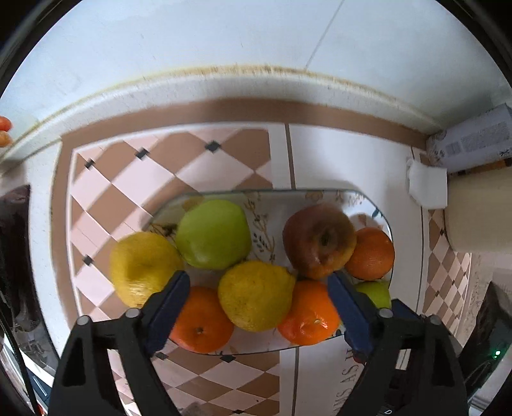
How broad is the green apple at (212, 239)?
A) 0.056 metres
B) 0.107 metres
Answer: A
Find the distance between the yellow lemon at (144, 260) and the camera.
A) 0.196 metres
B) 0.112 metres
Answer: B
